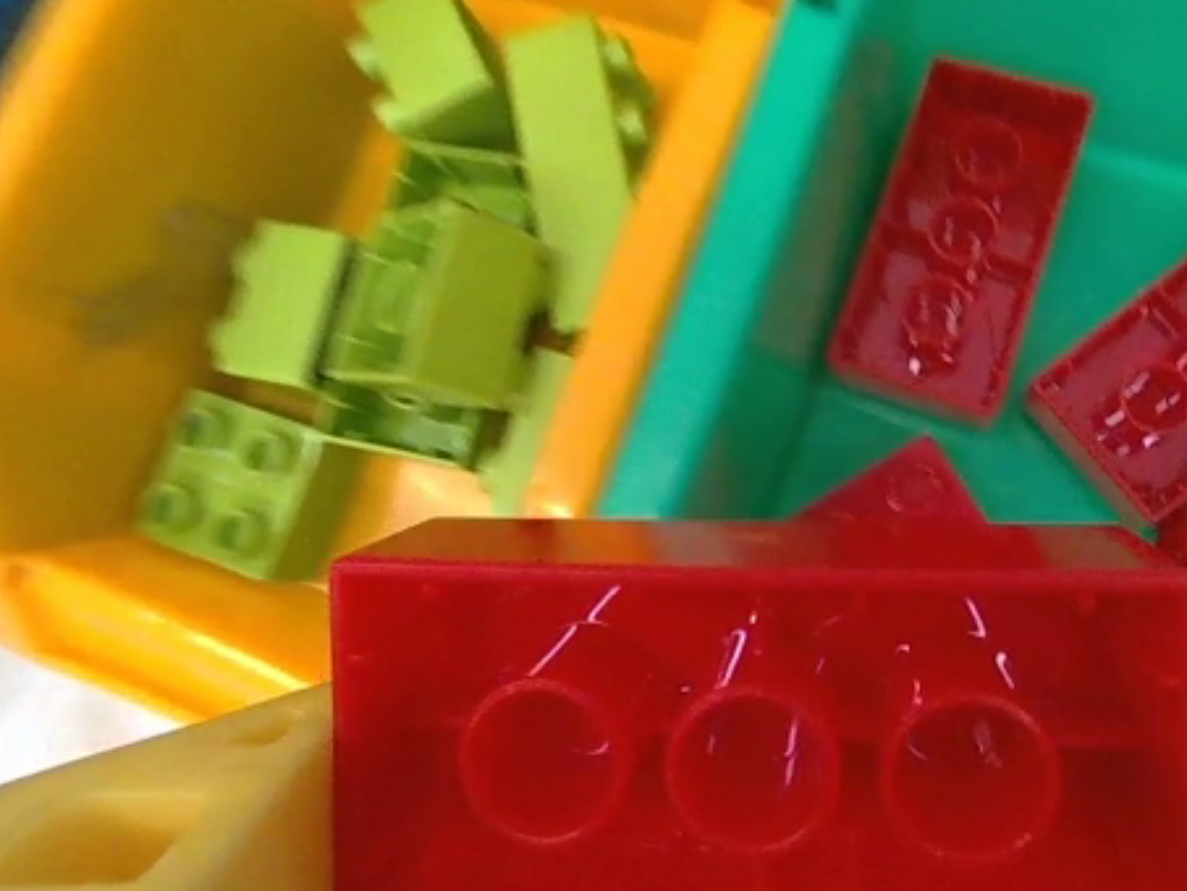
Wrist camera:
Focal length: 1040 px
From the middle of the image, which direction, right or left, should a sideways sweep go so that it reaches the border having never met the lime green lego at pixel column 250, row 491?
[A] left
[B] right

[B]

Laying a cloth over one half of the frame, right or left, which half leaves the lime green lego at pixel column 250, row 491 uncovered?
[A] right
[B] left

[A]

